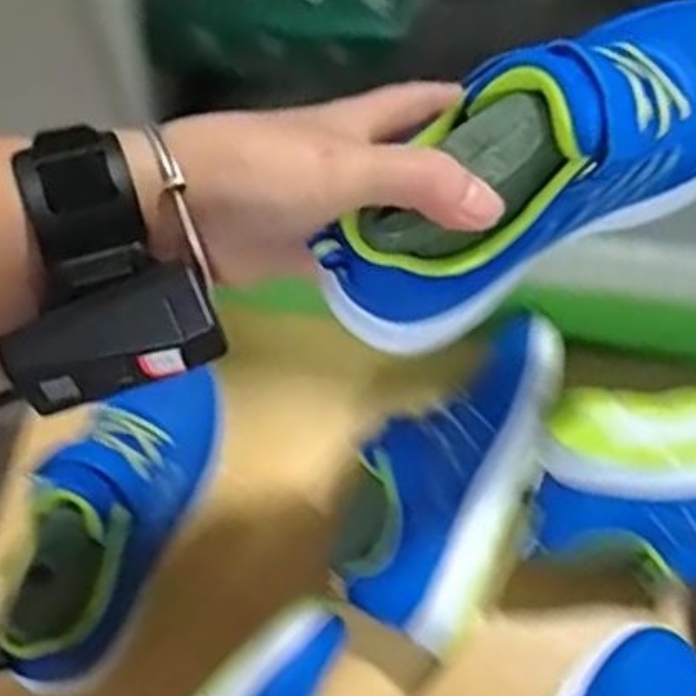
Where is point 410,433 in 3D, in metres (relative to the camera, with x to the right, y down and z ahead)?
(0.040, 0.055, 0.599)

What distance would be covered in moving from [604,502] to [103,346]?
0.319 metres

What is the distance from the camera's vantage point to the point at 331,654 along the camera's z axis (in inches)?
20.61

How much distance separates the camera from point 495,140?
0.335 metres

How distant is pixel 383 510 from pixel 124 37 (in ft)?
0.984

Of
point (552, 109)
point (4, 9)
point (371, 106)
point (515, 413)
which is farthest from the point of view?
point (515, 413)

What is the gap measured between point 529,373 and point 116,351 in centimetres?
31.2

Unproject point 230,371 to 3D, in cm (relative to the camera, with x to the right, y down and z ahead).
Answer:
(-8.3, 1.7, 66.3)

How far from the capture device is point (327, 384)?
652 mm

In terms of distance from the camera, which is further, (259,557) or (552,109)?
(259,557)

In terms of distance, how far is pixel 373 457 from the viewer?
580 mm

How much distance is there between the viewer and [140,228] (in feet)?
1.073

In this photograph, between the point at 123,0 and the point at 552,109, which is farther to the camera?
the point at 123,0

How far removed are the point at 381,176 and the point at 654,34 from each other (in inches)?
6.41

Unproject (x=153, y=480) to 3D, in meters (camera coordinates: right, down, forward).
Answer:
(-0.115, 0.078, 0.556)

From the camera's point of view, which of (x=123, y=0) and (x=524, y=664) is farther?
(x=524, y=664)

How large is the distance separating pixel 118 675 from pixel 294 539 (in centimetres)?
13.4

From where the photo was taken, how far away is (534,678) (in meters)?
0.565

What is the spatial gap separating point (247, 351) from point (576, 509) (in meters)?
0.259

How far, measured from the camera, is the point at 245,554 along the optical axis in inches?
23.89

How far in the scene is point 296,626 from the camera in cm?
50.6

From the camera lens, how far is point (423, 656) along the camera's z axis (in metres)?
0.578

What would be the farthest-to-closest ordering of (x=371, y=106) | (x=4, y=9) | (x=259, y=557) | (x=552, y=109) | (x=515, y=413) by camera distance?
(x=259, y=557), (x=515, y=413), (x=4, y=9), (x=371, y=106), (x=552, y=109)
